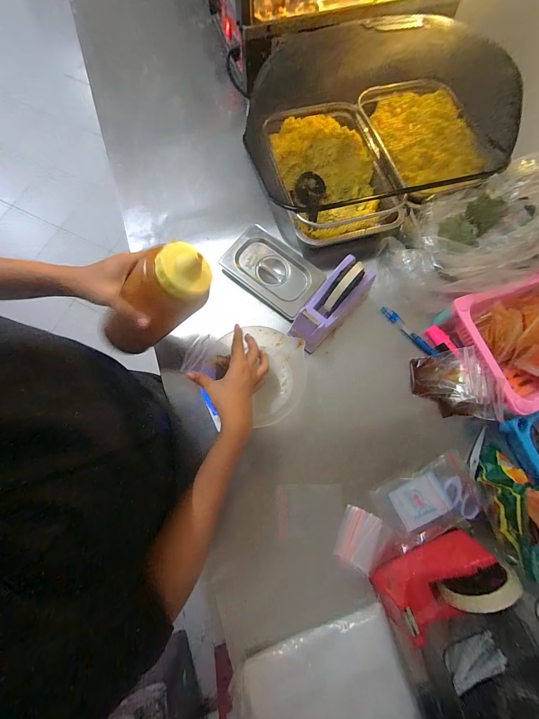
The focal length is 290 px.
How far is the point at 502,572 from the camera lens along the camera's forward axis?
36.6 centimetres

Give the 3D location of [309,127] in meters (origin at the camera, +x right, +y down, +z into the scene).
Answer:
(0.075, -0.432, 0.534)

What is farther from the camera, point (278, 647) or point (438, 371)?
point (438, 371)

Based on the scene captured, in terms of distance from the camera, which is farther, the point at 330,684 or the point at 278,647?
the point at 330,684

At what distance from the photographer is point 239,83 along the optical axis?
0.621 metres

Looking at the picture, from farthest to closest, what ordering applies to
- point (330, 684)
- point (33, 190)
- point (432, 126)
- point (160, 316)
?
point (33, 190)
point (432, 126)
point (330, 684)
point (160, 316)

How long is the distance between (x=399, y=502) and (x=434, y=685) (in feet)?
0.932

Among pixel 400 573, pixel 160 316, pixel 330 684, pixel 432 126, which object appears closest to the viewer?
pixel 160 316

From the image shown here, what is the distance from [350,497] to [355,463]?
51 millimetres

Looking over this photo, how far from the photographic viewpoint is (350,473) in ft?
1.508

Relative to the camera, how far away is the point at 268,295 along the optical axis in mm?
512

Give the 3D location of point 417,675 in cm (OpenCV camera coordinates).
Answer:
(23.4, 49.8, 45.3)

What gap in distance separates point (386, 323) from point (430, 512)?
1.022 ft

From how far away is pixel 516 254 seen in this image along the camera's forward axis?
16.58 inches

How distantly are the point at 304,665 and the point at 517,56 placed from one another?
4.233 ft

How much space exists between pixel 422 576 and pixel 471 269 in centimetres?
44.6

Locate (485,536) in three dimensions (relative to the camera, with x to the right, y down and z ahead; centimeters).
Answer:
(32.0, 26.3, 42.7)

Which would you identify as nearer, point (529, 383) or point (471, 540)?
point (471, 540)

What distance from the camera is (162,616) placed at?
259 millimetres

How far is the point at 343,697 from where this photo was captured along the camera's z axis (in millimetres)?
432

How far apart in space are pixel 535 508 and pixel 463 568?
12.7cm

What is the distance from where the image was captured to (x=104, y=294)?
328mm

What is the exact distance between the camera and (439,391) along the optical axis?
461 millimetres
